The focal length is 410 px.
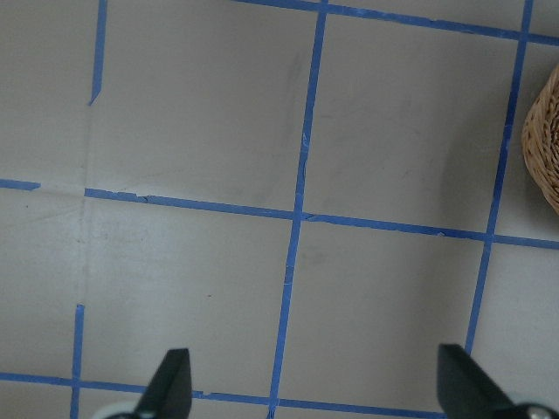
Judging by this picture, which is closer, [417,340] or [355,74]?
[355,74]

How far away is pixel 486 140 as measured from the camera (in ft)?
1.56

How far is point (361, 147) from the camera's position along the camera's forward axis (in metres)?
0.47

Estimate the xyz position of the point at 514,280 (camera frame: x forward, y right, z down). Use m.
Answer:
(0.499, 0.288, 0.088)

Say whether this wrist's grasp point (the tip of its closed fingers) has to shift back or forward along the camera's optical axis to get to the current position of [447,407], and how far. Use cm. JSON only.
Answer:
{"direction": "back", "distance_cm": 2.4}

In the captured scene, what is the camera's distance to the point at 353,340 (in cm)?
50.2

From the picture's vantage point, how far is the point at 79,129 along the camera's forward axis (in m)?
0.46

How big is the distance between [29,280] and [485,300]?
552 millimetres

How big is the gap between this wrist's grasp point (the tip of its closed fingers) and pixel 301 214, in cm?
32.4

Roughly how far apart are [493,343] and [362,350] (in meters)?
0.17

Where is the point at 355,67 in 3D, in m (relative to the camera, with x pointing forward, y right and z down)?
(0.461, 0.085, -0.161)

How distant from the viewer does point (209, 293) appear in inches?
19.23

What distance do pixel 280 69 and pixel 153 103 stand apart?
14.9cm

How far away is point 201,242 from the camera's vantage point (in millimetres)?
480

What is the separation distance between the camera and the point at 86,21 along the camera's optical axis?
446 millimetres

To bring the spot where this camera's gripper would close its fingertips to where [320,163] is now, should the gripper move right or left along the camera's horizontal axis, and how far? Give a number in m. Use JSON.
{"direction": "right", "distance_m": 0.034}

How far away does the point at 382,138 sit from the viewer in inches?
18.57

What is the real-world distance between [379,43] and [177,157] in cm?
26.3

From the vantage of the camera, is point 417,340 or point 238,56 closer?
point 238,56

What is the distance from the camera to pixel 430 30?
45.8 cm

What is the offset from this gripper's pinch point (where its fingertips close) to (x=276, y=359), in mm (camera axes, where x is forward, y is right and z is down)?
(341, -18, 127)

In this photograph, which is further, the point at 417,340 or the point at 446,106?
the point at 417,340

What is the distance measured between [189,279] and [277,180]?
0.16m

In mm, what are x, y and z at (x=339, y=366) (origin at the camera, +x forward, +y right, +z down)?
(505, 72, 195)

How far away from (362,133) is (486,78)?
15.7 cm
